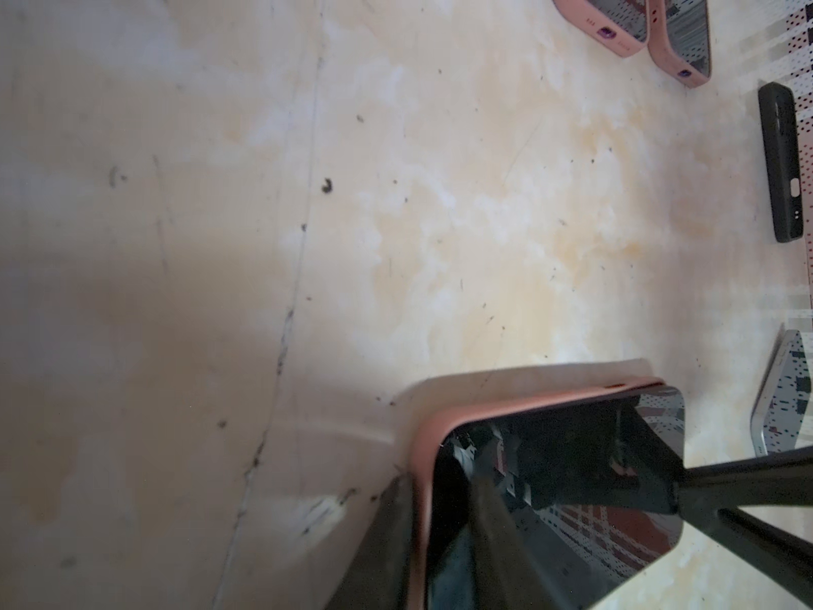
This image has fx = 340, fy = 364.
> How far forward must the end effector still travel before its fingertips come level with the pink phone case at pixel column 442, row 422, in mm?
13 millimetres from the fingertips.
